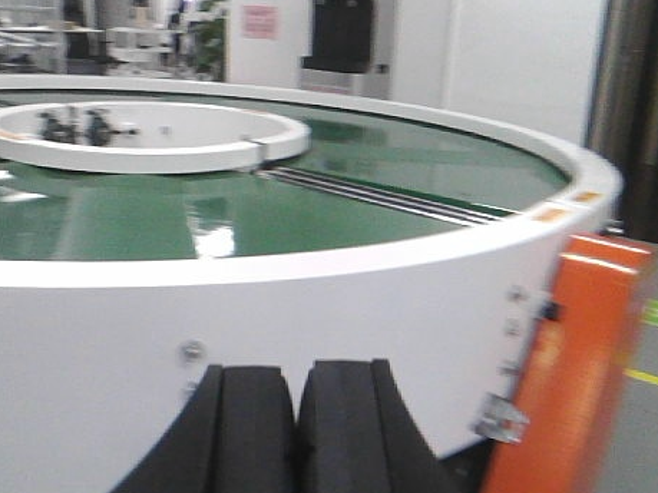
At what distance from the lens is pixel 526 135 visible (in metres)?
1.520

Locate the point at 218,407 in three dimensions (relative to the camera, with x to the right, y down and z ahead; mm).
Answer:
(-17, 25, 108)

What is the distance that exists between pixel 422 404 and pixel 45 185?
0.591 m

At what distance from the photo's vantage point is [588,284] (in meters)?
0.818

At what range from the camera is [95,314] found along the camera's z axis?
54.3 cm

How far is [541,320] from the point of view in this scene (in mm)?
832

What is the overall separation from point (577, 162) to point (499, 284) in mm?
595

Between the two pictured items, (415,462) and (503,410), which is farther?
(503,410)

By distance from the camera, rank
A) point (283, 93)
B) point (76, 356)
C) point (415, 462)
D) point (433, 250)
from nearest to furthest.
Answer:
point (415, 462), point (76, 356), point (433, 250), point (283, 93)

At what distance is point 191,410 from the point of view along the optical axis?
10.7 centimetres

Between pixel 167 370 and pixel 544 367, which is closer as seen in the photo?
pixel 167 370

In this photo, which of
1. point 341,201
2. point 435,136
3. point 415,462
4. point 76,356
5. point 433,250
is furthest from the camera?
point 435,136

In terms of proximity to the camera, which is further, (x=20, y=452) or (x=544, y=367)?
(x=544, y=367)

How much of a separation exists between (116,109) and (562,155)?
3.027 feet

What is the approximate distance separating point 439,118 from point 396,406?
175.3 centimetres

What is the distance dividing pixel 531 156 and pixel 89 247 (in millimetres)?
987

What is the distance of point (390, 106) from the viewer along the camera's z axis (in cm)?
191.8

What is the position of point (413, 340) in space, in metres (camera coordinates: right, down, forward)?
(0.082, 0.090, 0.688)

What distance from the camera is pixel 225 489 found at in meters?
0.091

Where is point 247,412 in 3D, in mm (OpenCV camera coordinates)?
(-12, 25, 107)

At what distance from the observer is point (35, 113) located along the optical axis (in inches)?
53.76

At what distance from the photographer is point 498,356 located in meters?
0.789

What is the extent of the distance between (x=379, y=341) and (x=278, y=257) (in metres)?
0.124
